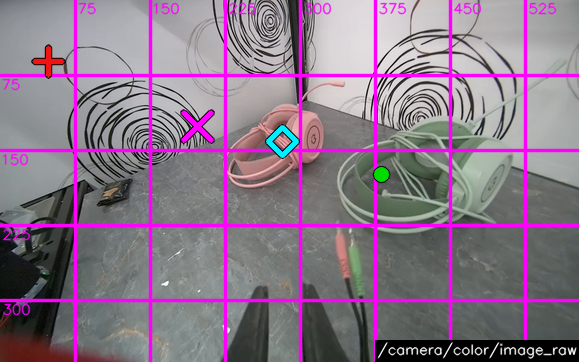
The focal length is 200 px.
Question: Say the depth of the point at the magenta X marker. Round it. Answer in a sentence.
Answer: Along the camera's viewing axis, the point at the magenta X marker is 64 cm out.

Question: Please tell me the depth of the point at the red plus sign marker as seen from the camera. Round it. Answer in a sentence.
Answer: The range from the camera to the point at the red plus sign marker is 42 cm.

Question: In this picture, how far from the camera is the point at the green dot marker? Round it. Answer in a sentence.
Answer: The point at the green dot marker appears at a camera distance of 40 cm.

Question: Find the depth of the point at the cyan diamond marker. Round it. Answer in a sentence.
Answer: The estimated depth of the point at the cyan diamond marker from the camera is 40 cm.

